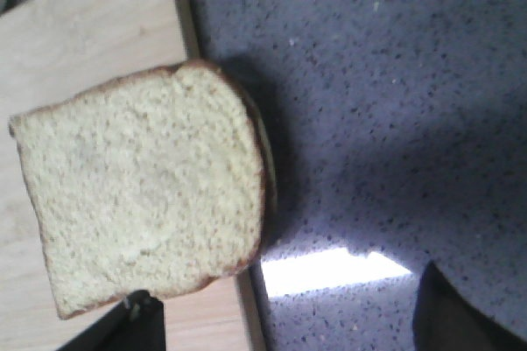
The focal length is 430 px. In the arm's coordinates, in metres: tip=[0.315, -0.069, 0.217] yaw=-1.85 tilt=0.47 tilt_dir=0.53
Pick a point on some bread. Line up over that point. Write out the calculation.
Bread: at (144, 168)
Going straight down, the gripper lands at: (360, 253)
Error right in the picture ≈ -0.100 m
Error up in the picture ≈ 0.046 m
Picture right, in the arm's axes = (cos(yaw), sin(yaw)) = (cos(-1.85), sin(-1.85)) = (-0.276, -0.961)
Picture up, in the arm's axes = (-sin(yaw), cos(yaw)) = (0.961, -0.276)
Move = error right × picture right + error up × picture up = -0.100 × (-0.276, -0.961) + 0.046 × (0.961, -0.276) = (0.072, 0.083) m
Goal = tip + move = (0.315, -0.069) + (0.072, 0.083) = (0.387, 0.014) m
Length of the move = √(0.072² + 0.083²) = 0.110 m
Lined up already (within 0.02 m)? 0.110 ≥ 0.02, so no
